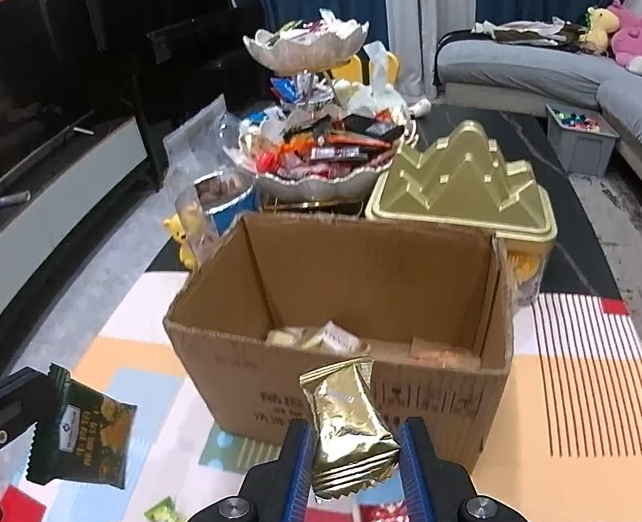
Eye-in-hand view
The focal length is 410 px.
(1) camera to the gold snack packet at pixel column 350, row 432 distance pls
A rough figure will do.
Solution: 0.12 metres
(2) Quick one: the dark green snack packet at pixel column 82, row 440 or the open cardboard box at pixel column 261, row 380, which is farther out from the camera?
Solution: the open cardboard box
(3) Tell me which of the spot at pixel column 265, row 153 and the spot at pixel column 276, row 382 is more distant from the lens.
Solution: the spot at pixel column 265, row 153
